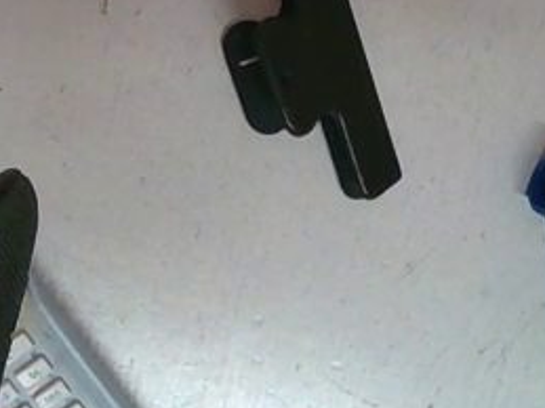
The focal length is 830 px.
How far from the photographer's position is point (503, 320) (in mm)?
311

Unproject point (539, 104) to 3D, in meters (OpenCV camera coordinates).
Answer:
(0.098, -0.037, 0.298)

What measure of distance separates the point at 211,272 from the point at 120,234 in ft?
0.10

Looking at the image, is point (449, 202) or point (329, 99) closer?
point (329, 99)

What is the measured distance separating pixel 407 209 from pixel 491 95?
51 mm

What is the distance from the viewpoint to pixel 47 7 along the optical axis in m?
0.23

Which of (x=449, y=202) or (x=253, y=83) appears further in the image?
(x=449, y=202)

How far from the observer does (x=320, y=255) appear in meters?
0.28

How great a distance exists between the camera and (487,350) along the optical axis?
0.31 meters

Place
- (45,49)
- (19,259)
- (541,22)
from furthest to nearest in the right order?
(541,22) > (45,49) > (19,259)

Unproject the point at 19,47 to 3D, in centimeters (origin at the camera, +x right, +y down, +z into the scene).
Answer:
(-7.1, -4.4, 23.0)

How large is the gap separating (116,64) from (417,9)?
103 millimetres

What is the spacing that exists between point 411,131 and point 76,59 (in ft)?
0.37

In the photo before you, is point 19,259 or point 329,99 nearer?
point 19,259

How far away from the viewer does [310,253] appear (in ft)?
0.91

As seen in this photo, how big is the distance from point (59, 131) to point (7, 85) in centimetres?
2.0

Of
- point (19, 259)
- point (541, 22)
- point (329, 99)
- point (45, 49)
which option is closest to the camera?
point (19, 259)

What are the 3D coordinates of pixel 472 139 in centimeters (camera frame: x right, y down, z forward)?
(7.1, -2.3, 29.1)

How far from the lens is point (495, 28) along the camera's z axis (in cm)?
28.5

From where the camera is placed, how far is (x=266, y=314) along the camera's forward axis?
0.28m

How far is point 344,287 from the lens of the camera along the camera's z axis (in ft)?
0.93

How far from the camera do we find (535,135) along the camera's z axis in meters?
0.30

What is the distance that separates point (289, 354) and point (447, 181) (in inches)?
3.15
